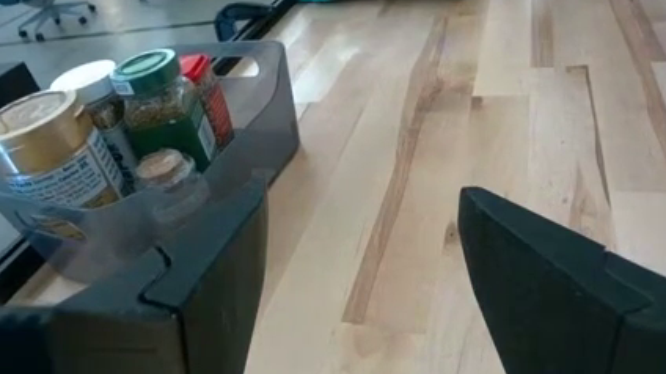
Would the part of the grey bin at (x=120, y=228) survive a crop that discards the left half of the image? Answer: No.
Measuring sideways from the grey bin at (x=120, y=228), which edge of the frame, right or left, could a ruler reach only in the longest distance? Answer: Right.
